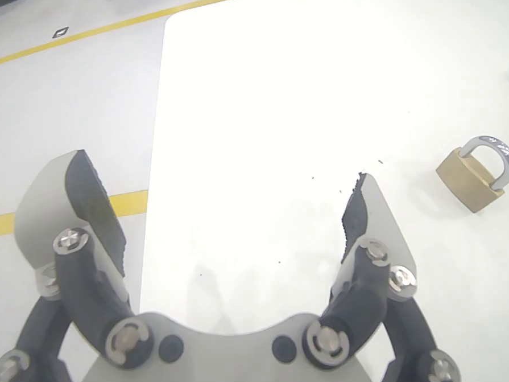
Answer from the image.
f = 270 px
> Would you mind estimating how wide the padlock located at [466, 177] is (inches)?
About 1.6 in
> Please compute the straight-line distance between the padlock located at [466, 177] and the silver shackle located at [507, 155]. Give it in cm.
About 3.9 cm
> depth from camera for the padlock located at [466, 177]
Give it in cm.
About 19.8 cm
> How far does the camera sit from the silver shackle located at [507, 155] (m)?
About 0.162 m
